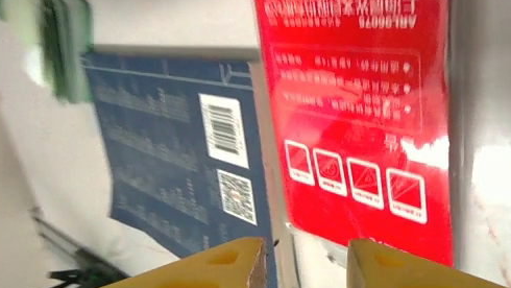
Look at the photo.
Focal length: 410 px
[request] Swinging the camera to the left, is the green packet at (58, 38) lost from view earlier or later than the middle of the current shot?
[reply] later
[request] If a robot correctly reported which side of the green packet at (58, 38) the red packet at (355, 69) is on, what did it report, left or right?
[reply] right
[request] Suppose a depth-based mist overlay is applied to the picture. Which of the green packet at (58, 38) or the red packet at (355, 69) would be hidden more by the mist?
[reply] the green packet
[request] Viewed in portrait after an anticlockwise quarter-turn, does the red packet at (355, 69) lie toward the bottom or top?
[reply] top
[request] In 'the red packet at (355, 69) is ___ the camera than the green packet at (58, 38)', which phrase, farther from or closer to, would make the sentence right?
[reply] closer to
